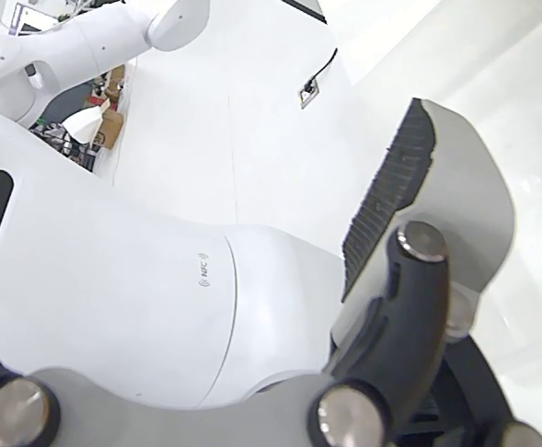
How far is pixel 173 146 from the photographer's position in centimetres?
359.7

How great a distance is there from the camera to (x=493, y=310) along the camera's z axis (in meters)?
0.434

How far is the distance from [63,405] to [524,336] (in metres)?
0.422

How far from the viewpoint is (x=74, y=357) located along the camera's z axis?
0.391 meters

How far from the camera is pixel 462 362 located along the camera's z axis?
9.1 centimetres

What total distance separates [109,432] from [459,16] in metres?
0.581

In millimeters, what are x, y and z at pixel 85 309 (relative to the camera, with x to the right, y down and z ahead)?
(-172, 80, 402)

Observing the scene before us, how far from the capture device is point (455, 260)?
8.6 centimetres

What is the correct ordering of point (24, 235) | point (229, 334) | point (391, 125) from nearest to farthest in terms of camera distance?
point (24, 235) → point (229, 334) → point (391, 125)

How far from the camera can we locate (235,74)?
3105 millimetres

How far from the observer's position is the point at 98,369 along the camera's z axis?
1.325 feet

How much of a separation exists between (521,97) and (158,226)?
1.285 feet

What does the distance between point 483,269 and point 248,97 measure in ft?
9.450

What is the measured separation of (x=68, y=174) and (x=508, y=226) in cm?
45.5

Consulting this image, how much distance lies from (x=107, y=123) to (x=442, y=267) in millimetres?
5274

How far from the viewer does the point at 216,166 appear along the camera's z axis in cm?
295.3

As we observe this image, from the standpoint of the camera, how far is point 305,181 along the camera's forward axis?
83.19 inches

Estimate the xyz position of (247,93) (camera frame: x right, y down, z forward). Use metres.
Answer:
(-0.176, -0.842, 2.850)

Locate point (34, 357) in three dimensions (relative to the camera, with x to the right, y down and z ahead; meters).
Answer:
(-0.199, 0.113, 0.369)

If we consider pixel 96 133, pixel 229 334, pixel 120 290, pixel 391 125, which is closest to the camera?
pixel 120 290

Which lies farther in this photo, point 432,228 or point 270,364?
point 270,364

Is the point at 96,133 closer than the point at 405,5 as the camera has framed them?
No

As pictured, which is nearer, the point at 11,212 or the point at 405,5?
the point at 11,212
